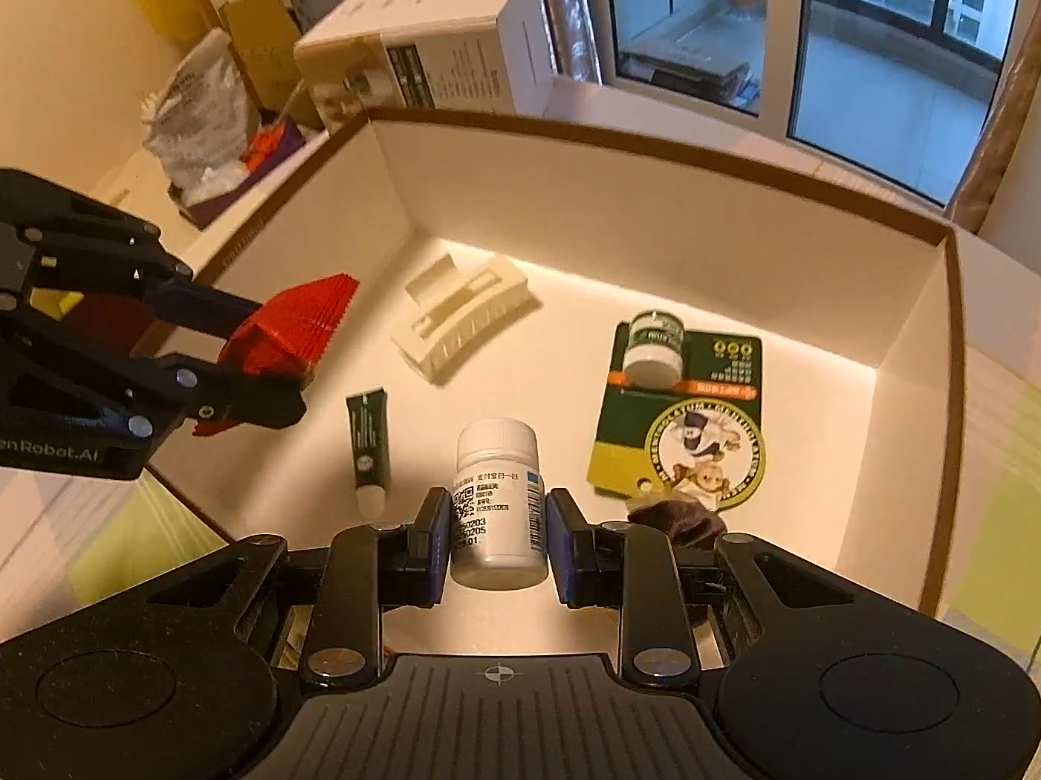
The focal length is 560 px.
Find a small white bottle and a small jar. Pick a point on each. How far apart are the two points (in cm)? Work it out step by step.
Small white bottle: at (498, 550), depth ~ 11.0 cm
Small jar: at (654, 333), depth ~ 29.0 cm
Difference across the image ~ 10.1 cm
Depth difference = 29.0 - 11.0 = 18.0 cm
Straight-line distance = sqrt(difference across the image**2 + depth difference**2) = sqrt(10.1**2 + 18.0**2) = 20.6 cm
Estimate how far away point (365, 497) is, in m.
0.296
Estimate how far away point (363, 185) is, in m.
0.345
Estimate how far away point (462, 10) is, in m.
0.355
